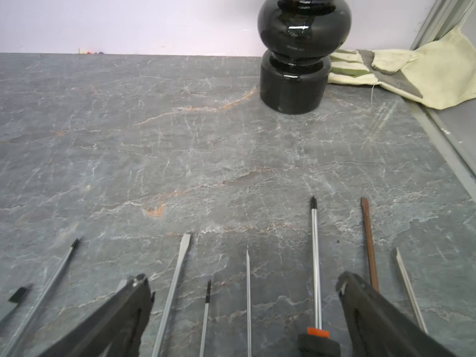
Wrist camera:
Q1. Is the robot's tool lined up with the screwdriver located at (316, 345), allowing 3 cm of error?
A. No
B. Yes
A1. A

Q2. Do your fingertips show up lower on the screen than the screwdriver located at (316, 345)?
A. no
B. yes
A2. A

